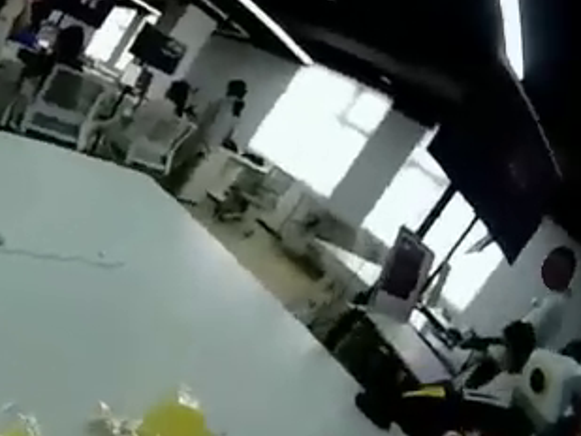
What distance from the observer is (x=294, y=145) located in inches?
225.25

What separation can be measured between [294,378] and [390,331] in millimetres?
405

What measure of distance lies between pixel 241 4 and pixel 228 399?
19.802 feet

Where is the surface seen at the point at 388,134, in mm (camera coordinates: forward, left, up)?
(5236, -1336, 1158)

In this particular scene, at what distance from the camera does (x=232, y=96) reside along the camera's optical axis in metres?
3.712

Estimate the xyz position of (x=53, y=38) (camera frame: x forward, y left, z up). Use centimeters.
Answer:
(257.1, 176.3, 156.2)

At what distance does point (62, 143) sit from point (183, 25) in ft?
14.514

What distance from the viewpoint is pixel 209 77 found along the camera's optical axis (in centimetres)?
661.1

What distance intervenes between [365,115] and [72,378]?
5.485 meters

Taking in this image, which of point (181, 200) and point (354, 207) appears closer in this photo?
point (181, 200)

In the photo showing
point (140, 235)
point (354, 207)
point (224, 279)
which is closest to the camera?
point (140, 235)

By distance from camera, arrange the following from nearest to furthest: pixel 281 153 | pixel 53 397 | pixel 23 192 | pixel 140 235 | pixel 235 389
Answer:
1. pixel 53 397
2. pixel 235 389
3. pixel 23 192
4. pixel 140 235
5. pixel 281 153

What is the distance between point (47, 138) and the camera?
7.763 ft

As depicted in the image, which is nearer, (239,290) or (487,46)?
(239,290)

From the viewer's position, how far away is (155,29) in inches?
129.01

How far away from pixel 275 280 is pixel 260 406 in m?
3.336

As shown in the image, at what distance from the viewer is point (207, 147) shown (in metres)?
3.825

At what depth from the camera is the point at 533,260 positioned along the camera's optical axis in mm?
4096

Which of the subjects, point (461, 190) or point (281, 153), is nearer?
point (461, 190)

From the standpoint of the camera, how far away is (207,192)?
4939 millimetres

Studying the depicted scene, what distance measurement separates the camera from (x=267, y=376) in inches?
24.51

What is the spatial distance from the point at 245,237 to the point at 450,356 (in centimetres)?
306.6

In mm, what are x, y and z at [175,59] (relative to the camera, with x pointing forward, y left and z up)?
(3598, 1034, 1603)
